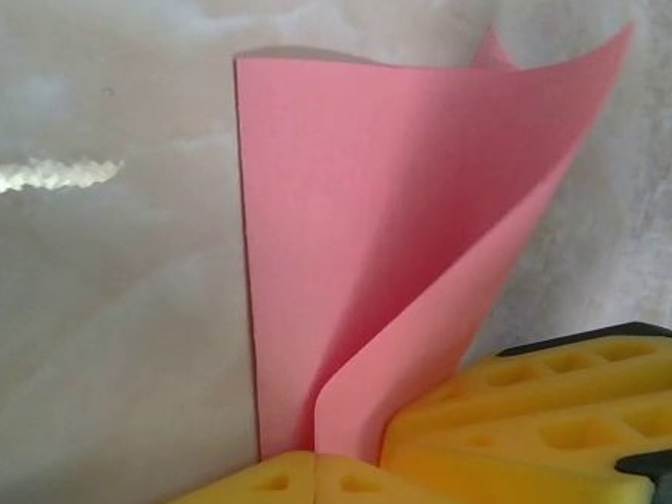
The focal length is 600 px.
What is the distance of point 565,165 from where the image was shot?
159 millimetres

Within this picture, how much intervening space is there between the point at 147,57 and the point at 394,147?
0.150ft

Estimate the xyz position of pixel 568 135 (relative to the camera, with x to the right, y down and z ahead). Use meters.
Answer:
(0.060, -0.030, 0.157)

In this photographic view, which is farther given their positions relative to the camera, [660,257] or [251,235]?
[660,257]

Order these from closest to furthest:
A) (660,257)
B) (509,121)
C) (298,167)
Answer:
(298,167) → (509,121) → (660,257)

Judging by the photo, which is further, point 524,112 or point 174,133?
point 524,112

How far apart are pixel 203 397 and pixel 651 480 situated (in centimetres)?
5.5

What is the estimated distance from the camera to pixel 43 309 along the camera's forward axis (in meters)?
0.062

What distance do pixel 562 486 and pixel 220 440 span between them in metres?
0.044

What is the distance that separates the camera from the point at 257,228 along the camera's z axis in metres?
0.082

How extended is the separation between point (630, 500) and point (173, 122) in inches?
2.67

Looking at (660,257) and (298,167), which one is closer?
(298,167)

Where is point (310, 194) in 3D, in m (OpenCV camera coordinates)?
(-0.004, -0.008, 0.088)

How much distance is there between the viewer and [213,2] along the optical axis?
0.239 ft

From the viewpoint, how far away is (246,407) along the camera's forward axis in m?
0.086

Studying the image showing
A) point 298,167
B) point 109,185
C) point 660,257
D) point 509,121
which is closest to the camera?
point 109,185

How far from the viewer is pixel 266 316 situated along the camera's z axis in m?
0.085

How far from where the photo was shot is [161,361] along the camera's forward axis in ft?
0.241

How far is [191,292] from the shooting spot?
0.076m

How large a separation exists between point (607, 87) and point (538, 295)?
70 millimetres

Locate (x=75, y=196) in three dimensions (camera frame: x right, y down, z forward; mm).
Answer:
(-28, -6, 63)

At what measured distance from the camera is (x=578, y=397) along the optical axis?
0.315 feet

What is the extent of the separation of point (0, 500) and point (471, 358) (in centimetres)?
10.3
